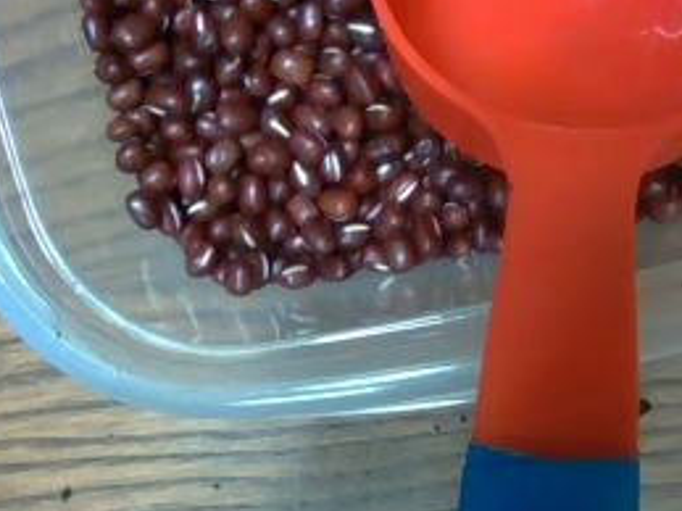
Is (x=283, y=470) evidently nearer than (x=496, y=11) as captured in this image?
No

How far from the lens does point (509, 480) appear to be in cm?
10.2

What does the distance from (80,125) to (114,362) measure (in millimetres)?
91

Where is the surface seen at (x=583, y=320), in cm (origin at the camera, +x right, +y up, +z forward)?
(3.0, -0.8, 10.6)

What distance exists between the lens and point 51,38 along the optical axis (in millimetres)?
195

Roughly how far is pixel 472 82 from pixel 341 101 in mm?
33

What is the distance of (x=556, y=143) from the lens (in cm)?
11.3

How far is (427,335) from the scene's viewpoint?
7.25 inches

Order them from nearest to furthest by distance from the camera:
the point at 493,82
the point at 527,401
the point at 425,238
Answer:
the point at 527,401 < the point at 493,82 < the point at 425,238

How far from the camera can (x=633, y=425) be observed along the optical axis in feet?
0.336

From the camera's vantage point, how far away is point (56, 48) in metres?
0.195

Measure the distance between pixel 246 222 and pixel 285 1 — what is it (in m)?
0.041

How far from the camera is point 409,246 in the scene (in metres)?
0.160

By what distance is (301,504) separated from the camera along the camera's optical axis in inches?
7.68

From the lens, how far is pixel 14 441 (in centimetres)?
20.6

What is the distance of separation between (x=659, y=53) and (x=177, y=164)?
0.085m

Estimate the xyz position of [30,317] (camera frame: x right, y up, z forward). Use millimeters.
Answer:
(-44, -9, 121)

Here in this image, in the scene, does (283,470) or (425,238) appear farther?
(283,470)

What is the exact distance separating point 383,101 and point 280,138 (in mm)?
20

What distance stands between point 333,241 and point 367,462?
60mm

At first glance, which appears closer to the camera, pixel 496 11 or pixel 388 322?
pixel 496 11

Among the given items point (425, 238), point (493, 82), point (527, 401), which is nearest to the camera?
point (527, 401)

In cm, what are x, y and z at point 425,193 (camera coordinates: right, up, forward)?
(1.6, 1.1, 16.3)
